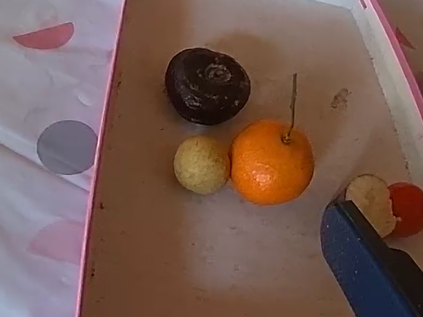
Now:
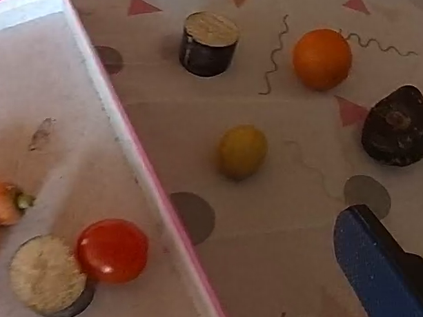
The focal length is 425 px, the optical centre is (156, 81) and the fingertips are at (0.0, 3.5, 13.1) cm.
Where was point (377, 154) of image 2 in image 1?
out of view
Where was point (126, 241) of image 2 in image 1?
[416, 205]
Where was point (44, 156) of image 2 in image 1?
[342, 117]
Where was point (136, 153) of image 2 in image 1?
out of view
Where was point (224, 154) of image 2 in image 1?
out of view
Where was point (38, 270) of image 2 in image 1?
[368, 201]
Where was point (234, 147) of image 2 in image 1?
out of view
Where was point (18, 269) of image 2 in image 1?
[354, 194]
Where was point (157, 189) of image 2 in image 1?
out of view
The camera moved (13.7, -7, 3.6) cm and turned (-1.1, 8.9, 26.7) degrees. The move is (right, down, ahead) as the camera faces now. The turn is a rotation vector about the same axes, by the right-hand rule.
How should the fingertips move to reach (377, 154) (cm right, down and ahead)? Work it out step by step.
Match in image 1: out of view, so can't triangulate
Estimated depth ≈ 22.3 cm
Right of the camera ≈ 13.0 cm
Down from the camera ≈ 4.3 cm
From the fingertips = (right, down, depth) − fingertips = (13.0, 4.3, 22.3) − (0.0, 3.5, 13.1) = (13.0, 0.8, 9.2) cm
Between the fingers? no
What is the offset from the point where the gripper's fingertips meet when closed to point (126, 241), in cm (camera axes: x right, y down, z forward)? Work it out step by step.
Match in image 1: (416, 205)
Lens distortion: too large to triangulate
Estimated depth ≈ 17.1 cm
Right of the camera ≈ -1.3 cm
Down from the camera ≈ 6.8 cm
From the fingertips = (right, down, depth) − fingertips = (-1.3, 6.8, 17.1) − (0.0, 3.5, 13.1) = (-1.3, 3.3, 4.0) cm
Between the fingers? no
